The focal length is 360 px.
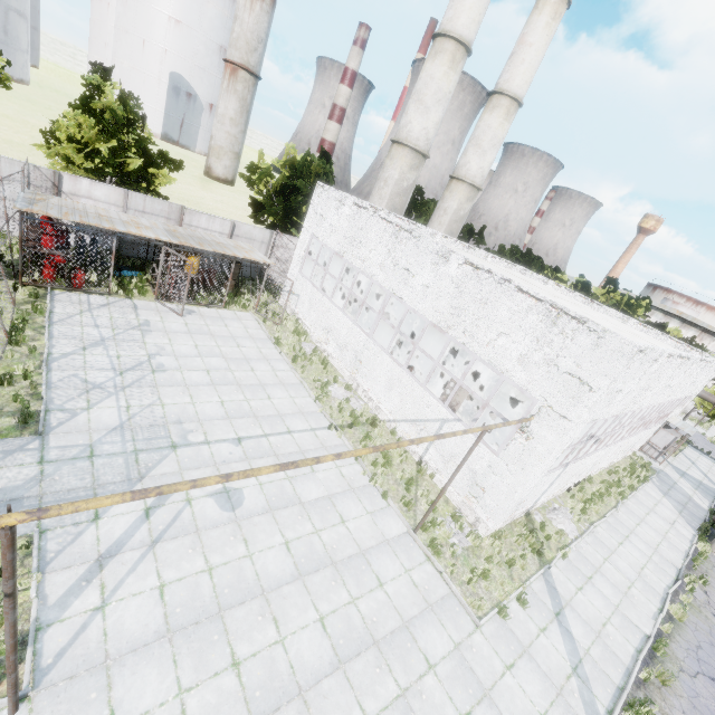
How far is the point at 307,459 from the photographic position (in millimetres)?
5996

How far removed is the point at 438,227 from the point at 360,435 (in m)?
22.0

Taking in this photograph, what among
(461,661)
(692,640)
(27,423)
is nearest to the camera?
(461,661)

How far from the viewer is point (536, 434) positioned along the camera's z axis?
11.3 metres

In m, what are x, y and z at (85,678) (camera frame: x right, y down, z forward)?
(-4.62, 5.45, 6.07)

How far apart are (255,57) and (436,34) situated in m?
46.5

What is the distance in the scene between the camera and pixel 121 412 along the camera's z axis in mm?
11180

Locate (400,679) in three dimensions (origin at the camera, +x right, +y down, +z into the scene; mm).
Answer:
(947, 7093, 7867)

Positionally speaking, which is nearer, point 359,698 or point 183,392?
point 359,698

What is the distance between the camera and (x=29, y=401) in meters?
10.0

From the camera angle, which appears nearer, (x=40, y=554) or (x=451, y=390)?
(x=40, y=554)

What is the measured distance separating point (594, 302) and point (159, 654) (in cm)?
3820

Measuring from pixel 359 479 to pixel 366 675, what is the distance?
5.60m

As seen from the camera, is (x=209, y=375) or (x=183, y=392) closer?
(x=183, y=392)

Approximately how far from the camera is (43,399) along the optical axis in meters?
10.3

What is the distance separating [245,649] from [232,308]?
661 inches

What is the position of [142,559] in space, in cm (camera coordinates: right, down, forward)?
(-478, 448, 794)

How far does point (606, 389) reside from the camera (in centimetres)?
1004

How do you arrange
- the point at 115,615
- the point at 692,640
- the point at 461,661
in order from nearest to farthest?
the point at 115,615, the point at 461,661, the point at 692,640

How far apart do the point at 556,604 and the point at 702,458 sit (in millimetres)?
31120

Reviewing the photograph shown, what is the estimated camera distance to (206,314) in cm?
1886

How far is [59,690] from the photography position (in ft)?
19.2

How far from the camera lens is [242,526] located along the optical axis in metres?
9.50
